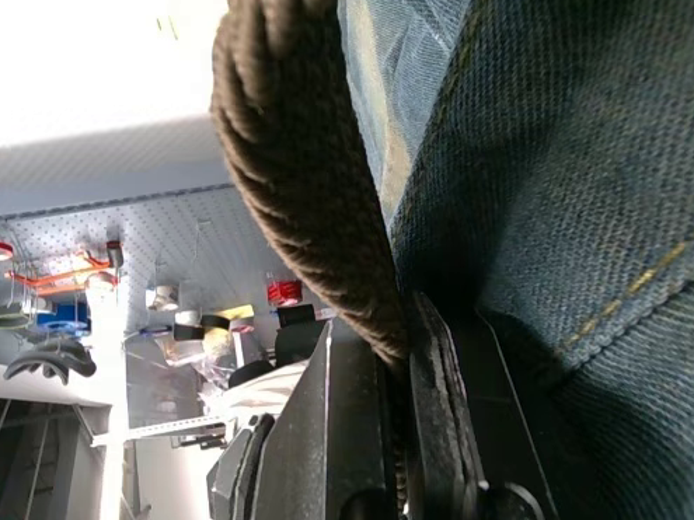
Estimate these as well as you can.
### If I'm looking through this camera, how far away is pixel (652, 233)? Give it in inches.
2.6 in or so.

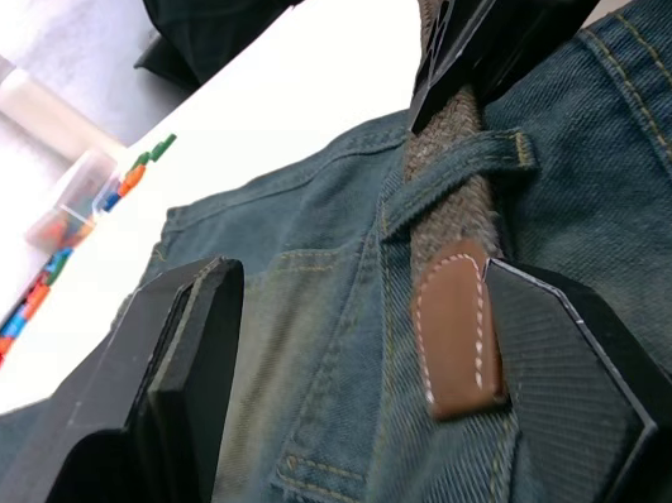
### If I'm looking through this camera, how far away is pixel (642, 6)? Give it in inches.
5.0 in or so.

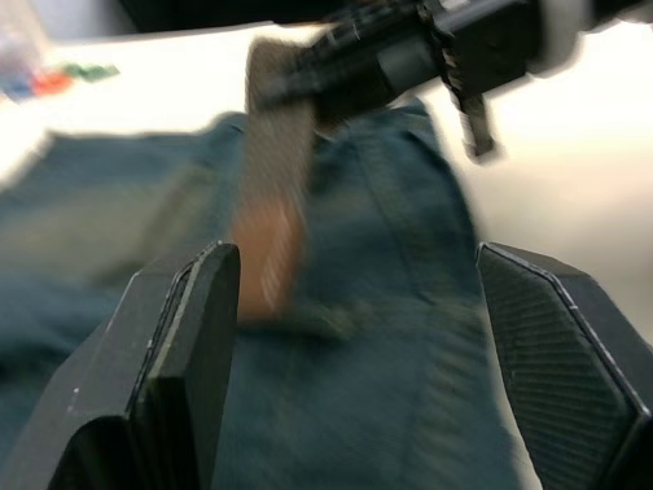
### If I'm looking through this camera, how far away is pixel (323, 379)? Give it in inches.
8.1 in or so.

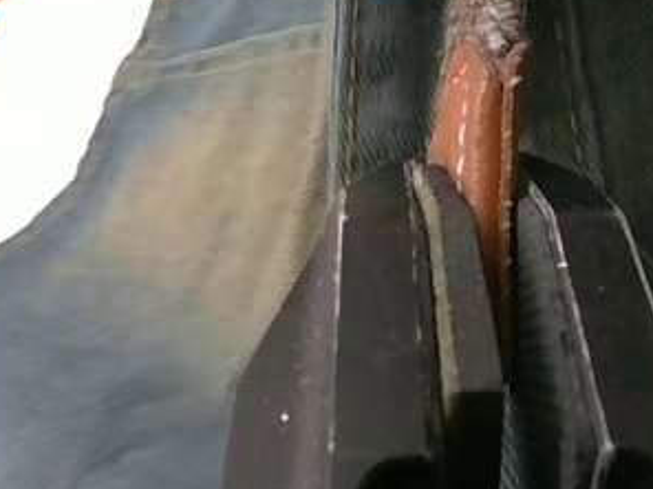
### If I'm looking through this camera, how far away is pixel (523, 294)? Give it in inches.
2.9 in or so.

